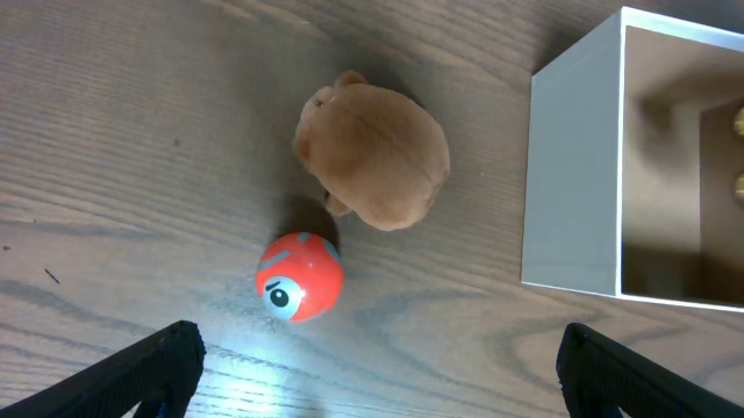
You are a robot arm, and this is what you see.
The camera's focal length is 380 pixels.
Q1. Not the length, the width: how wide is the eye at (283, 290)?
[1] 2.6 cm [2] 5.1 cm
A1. [1]

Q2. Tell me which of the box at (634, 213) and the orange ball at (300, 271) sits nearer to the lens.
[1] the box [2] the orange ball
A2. [2]

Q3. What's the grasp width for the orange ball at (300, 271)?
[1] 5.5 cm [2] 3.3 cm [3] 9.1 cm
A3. [1]

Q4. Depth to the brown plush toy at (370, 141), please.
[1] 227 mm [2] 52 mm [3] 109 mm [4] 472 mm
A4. [1]

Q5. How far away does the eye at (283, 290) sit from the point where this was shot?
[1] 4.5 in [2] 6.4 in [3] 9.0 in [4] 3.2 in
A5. [3]

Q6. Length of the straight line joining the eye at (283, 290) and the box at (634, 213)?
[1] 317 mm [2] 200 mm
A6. [1]

